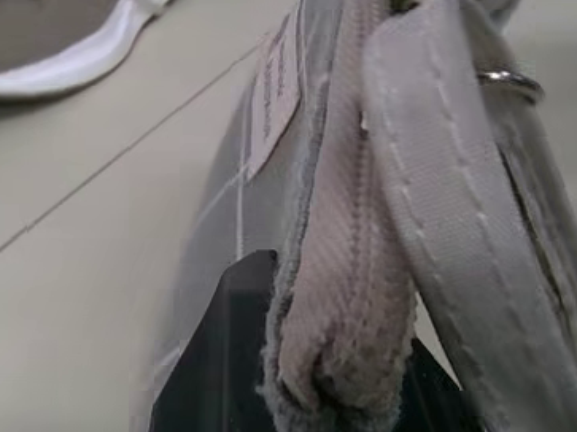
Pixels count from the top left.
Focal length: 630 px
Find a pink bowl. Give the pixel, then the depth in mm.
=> I can't see the pink bowl here.
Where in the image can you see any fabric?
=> <342, 150>
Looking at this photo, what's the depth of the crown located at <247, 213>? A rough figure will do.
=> I can't see the crown here.
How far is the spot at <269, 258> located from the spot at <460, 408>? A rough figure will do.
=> approximately 29 millimeters
